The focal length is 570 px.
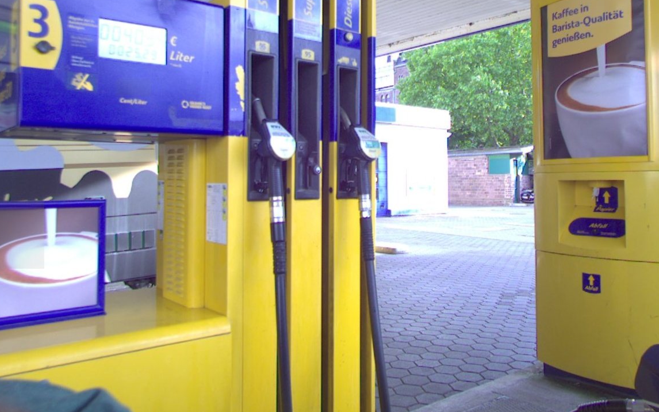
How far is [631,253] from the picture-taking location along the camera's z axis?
12.0 m

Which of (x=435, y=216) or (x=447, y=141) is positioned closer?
(x=435, y=216)

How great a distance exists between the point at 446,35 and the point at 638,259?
19.6 ft

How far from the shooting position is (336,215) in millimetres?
10708

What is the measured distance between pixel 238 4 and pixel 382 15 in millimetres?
522

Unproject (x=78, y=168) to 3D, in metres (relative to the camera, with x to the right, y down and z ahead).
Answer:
(-2.11, -0.31, 4.82)

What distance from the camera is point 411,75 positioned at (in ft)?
134

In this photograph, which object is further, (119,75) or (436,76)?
(436,76)

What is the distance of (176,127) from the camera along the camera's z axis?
4.96ft

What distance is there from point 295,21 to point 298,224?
9057 mm

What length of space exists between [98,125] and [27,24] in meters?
0.27

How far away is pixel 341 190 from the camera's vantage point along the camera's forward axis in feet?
37.0

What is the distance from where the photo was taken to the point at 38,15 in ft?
4.27

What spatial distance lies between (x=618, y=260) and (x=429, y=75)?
97.4 ft

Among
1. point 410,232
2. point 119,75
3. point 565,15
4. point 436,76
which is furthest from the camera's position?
point 436,76

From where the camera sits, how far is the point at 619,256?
36.9 ft

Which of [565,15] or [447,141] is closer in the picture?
[565,15]

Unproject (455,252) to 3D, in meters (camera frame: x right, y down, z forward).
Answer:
(2.53, 0.88, 11.51)

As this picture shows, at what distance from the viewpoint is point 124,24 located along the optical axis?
1.25 metres

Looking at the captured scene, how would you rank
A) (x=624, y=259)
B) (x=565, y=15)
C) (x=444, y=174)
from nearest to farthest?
1. (x=565, y=15)
2. (x=624, y=259)
3. (x=444, y=174)

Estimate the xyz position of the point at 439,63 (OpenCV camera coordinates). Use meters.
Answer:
(7.79, -9.61, 39.41)

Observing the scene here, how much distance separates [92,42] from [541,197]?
329 cm

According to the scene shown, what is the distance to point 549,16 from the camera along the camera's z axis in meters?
3.64
